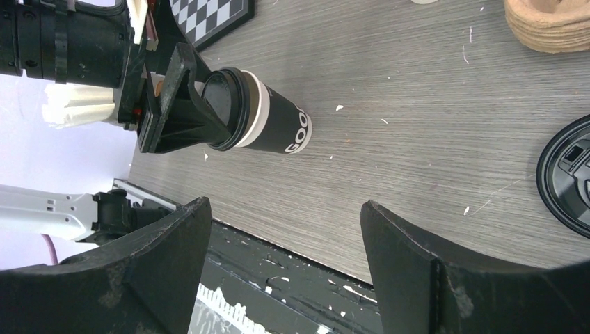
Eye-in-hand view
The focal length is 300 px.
The gripper's remaining advance to be level with the black lid at (226,94) is 6.8 inches.
To line the gripper up with the black lid at (226,94), it needs to move 2.4 inches to the left.
